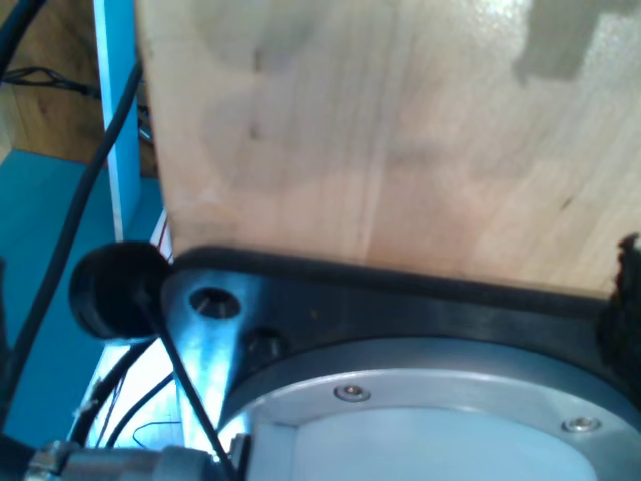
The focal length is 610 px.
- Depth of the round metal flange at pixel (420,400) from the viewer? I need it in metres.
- Looks like 0.140 m.
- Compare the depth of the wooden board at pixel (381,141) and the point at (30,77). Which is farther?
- The point at (30,77) is more distant.
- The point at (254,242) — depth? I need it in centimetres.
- Looks like 12.5 cm.
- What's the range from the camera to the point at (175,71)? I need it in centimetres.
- Close to 9.7 cm.
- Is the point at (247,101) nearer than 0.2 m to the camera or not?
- yes
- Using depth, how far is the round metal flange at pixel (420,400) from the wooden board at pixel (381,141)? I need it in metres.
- Roughly 0.066 m in a straight line.
